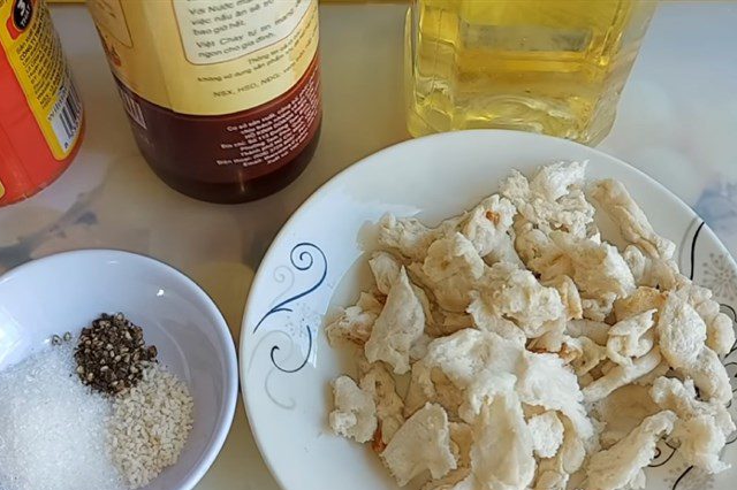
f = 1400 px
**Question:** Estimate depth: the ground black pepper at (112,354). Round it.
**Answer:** Estimated at 48 centimetres.

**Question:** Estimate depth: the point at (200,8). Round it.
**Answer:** Estimated at 43 centimetres.

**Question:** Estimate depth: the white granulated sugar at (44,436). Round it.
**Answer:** Estimated at 47 centimetres.

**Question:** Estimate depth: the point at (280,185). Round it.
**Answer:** Estimated at 53 centimetres.

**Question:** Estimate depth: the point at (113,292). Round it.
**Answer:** Estimated at 50 centimetres.

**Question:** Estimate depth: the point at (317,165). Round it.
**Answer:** Estimated at 54 centimetres.

